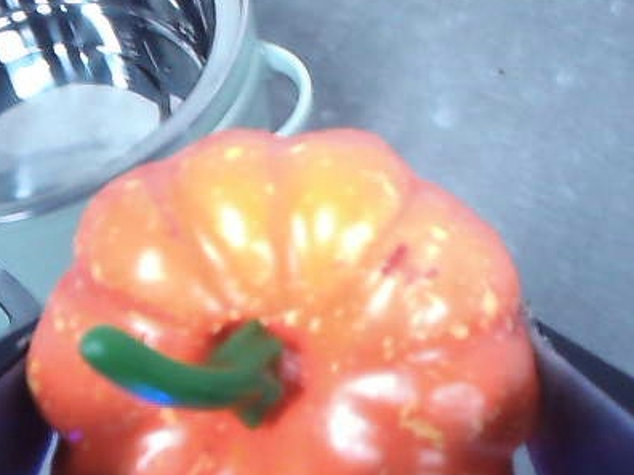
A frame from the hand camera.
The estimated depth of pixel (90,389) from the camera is 9 cm.
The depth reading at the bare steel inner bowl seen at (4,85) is 45 cm.
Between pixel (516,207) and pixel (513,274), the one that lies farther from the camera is pixel (516,207).
